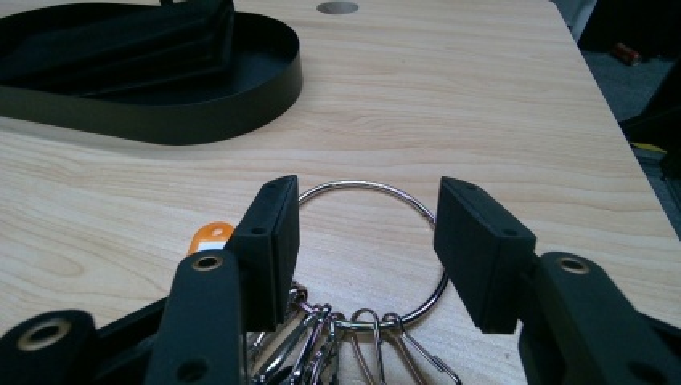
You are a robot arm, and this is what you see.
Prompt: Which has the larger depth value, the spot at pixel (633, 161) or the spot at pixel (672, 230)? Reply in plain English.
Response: the spot at pixel (633, 161)

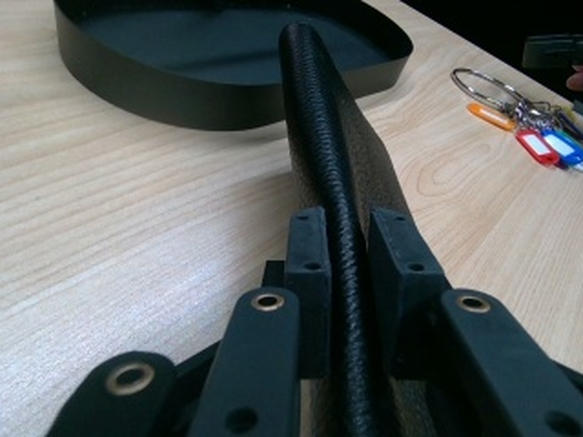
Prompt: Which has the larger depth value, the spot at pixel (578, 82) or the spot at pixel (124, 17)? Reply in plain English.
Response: the spot at pixel (578, 82)

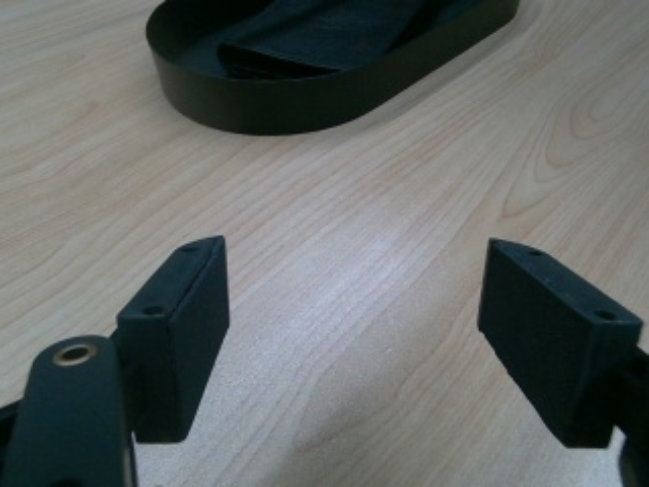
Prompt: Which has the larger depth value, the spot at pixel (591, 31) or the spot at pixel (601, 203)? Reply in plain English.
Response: the spot at pixel (591, 31)

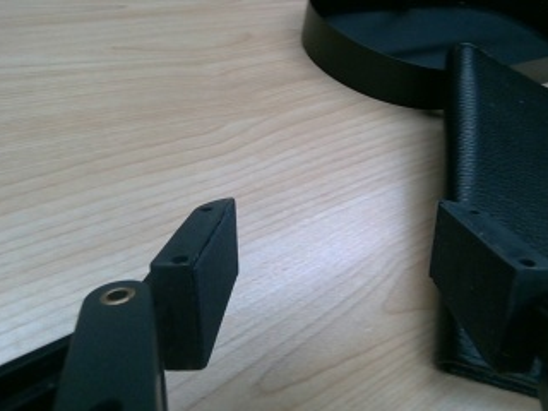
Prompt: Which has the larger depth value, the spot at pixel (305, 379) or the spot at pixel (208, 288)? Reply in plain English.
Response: the spot at pixel (305, 379)

